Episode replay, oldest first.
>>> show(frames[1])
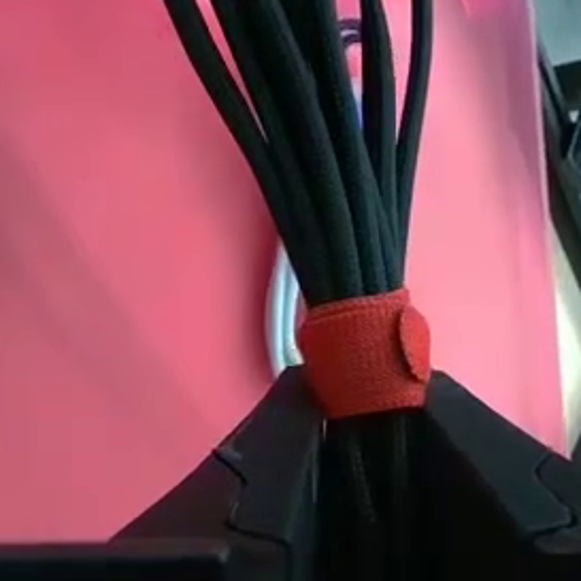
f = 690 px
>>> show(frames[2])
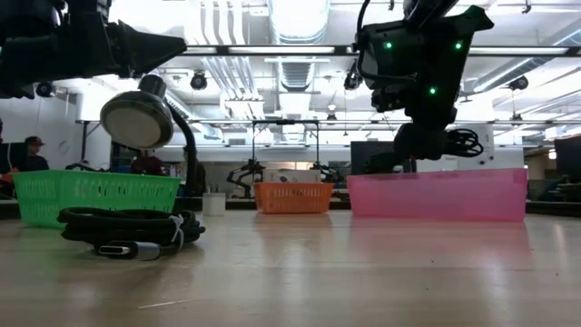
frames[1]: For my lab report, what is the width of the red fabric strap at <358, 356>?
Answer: About 0.6 inches.
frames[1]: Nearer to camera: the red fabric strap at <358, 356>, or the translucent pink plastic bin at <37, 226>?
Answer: The red fabric strap.
